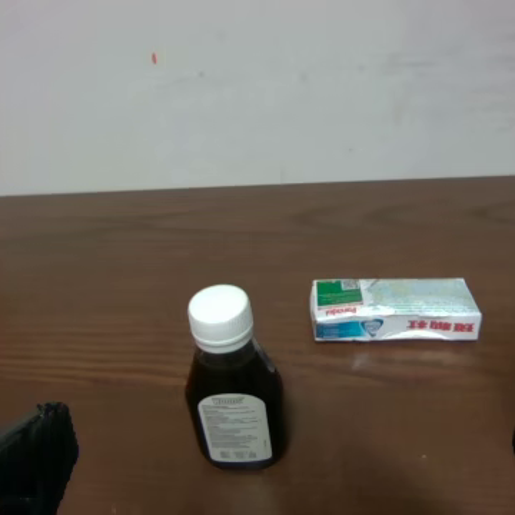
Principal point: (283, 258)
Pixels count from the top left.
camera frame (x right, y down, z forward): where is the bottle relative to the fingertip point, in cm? (-2.4, 3.1, 13.7)
